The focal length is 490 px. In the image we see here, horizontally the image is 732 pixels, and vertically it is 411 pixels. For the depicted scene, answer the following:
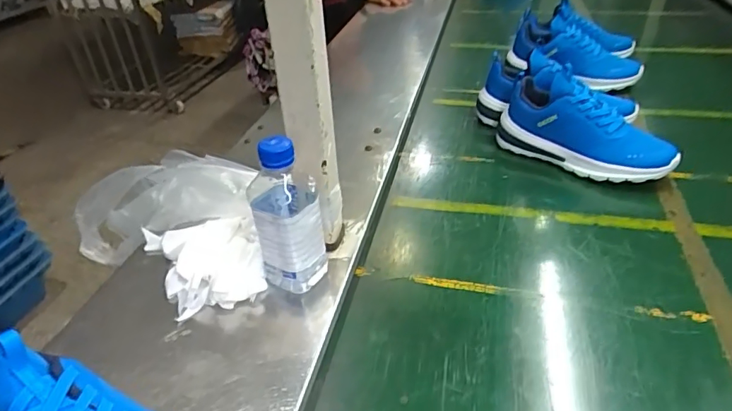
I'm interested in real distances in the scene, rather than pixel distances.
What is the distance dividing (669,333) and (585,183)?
0.270 m

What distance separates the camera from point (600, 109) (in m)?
0.687

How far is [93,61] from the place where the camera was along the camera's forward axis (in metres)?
2.531

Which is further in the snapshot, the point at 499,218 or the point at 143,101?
the point at 143,101

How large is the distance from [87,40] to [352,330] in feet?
8.434

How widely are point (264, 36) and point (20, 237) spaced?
3.250 ft

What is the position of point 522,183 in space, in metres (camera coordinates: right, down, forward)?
(0.230, -0.033, 0.718)

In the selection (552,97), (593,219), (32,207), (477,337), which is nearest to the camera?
(477,337)

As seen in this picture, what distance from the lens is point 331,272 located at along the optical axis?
0.538m

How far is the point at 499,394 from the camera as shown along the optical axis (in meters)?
0.434

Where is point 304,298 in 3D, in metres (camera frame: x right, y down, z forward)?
(-0.064, 0.097, 0.510)

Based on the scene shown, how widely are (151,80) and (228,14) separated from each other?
58.7 centimetres

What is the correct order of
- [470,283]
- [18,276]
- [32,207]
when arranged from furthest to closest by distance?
1. [32,207]
2. [18,276]
3. [470,283]

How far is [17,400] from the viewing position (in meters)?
0.298

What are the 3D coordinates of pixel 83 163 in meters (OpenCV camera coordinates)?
(-1.246, -0.186, 2.161)

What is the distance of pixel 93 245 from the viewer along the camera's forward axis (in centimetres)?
75.6

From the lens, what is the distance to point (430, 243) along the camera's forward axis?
60.8cm

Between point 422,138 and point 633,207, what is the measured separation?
331 millimetres

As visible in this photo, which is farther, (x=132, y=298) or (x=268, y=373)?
(x=132, y=298)

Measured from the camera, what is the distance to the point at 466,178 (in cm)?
72.2

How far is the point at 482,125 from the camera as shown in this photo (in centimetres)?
87.2

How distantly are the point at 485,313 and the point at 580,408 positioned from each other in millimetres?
125

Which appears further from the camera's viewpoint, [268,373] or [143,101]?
[143,101]
